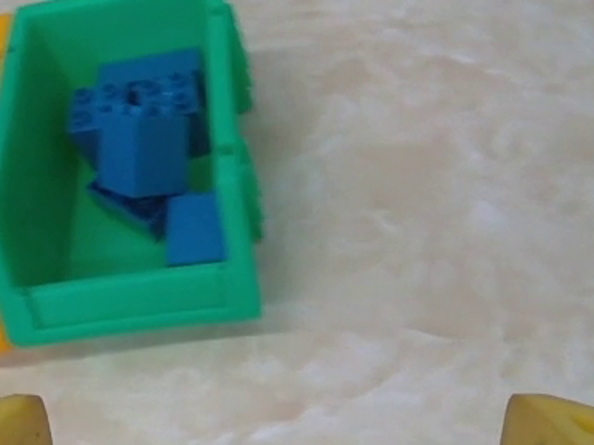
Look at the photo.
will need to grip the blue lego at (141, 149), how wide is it 1.7 inches.
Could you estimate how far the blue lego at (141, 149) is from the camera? 11.8 inches.
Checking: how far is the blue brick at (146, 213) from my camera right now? 12.9 inches.
